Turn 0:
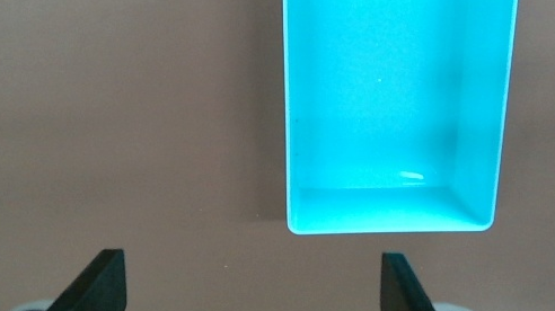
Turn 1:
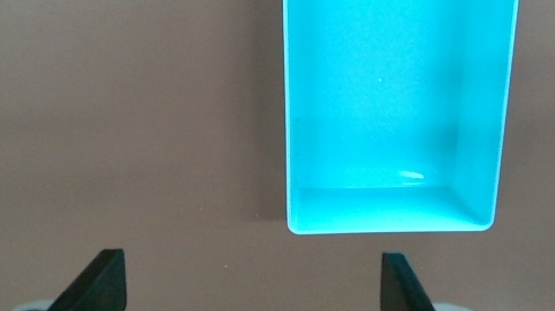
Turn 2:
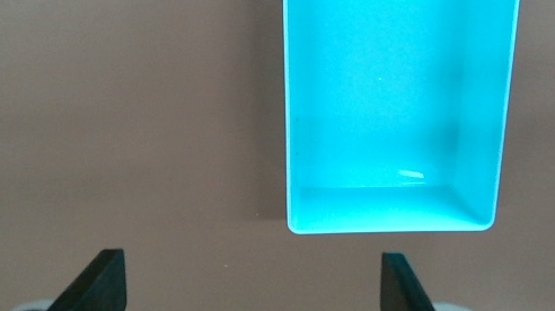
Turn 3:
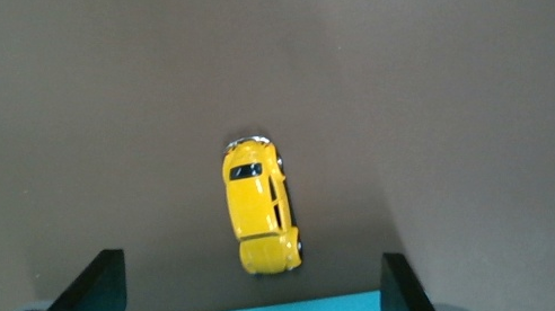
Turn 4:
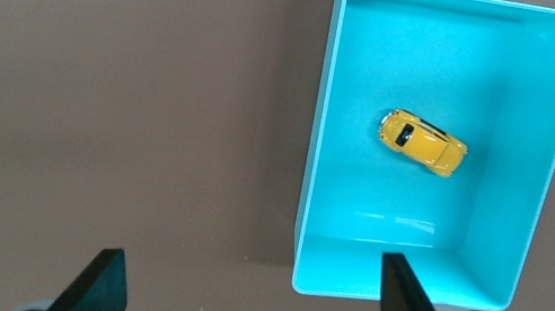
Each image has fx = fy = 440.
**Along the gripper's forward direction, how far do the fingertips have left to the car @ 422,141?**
12.5 inches.

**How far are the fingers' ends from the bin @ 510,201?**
15.7 inches.

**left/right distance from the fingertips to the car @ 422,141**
6.5 inches right.

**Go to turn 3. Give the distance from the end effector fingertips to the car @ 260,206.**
6.4 inches.

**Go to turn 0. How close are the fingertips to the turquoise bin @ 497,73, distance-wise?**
15.5 inches.

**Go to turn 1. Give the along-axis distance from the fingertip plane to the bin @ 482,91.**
13.3 inches.

